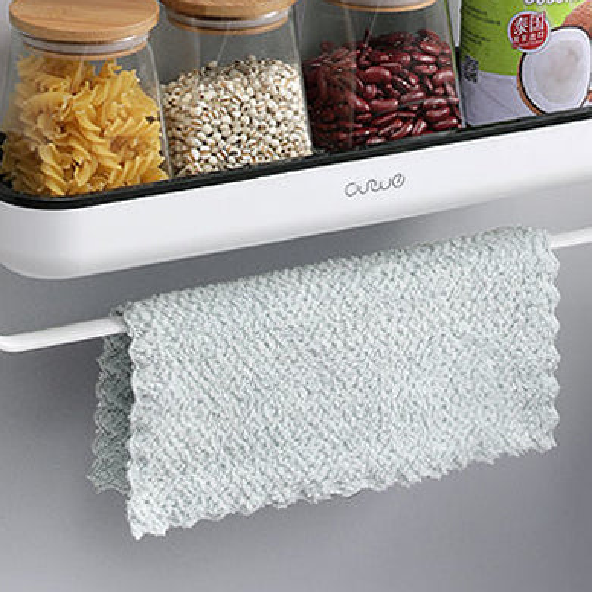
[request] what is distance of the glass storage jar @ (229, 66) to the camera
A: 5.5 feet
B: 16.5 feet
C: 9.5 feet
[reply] A: 5.5 feet
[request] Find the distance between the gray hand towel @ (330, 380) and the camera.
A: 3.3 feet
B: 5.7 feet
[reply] B: 5.7 feet
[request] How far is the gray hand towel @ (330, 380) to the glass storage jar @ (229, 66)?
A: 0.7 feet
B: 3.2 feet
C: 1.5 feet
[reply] A: 0.7 feet
